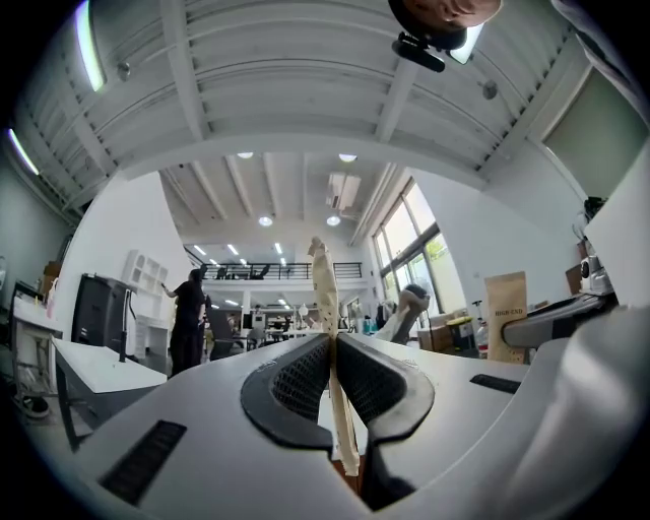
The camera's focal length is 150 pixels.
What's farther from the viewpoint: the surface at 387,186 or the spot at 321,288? The surface at 387,186
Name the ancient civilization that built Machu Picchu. The Inca
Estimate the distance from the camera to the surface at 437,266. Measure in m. 3.16 meters
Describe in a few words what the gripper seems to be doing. Gripping a thin, pale, upright object
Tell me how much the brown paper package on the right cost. I can't tell its cost from the photo.
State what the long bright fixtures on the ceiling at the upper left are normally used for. They are normally used to light up the room.
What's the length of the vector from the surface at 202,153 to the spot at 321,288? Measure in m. 1.94 meters
